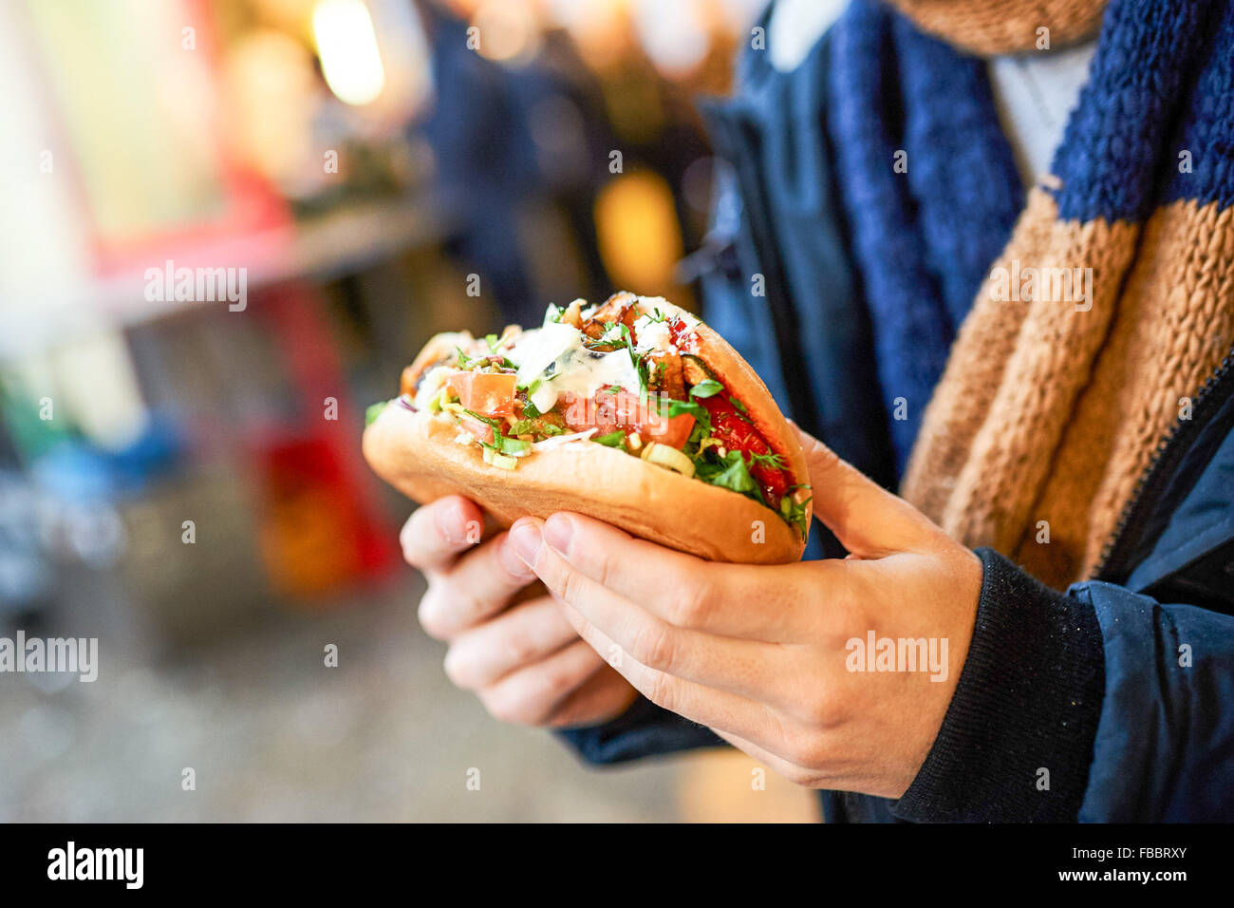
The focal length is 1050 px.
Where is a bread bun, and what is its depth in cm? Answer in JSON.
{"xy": [601, 471], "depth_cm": 35.3}
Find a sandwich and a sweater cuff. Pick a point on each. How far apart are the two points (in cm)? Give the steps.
Sandwich: at (604, 430), depth ~ 37.4 cm
Sweater cuff: at (1017, 709), depth ~ 35.2 cm
Difference across the image ~ 16.8 cm
Depth difference = 37.4 - 35.2 = 2.2 cm
Total distance = sqrt(difference across the image**2 + depth difference**2) = sqrt(16.8**2 + 2.2**2) = 16.9 cm
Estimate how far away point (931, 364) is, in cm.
46.3
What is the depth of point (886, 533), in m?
0.36
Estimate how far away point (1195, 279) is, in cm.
37.3
